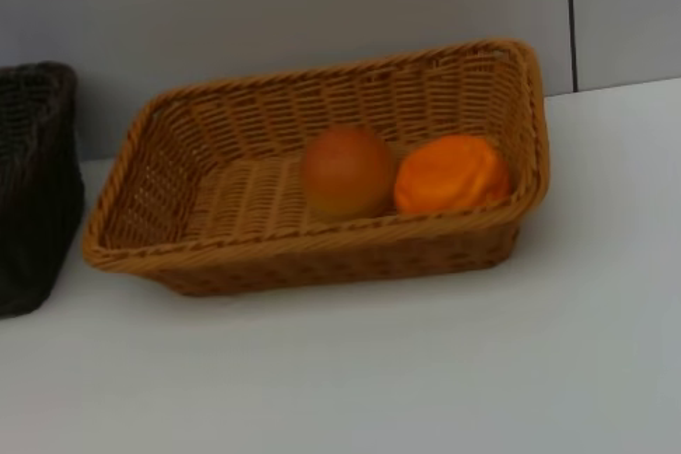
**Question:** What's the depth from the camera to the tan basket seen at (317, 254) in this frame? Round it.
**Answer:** 20 inches

